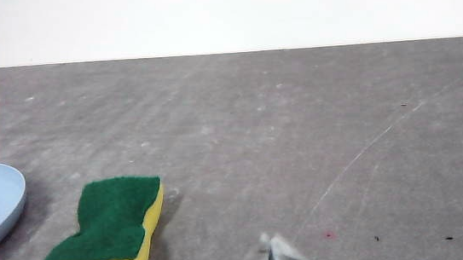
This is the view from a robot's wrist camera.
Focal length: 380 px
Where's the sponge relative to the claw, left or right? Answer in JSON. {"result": "left"}
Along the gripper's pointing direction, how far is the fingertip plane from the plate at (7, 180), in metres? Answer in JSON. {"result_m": 0.248}
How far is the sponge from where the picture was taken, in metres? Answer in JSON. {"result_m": 0.263}
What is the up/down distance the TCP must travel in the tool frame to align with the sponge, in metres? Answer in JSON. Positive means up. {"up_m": -0.075}
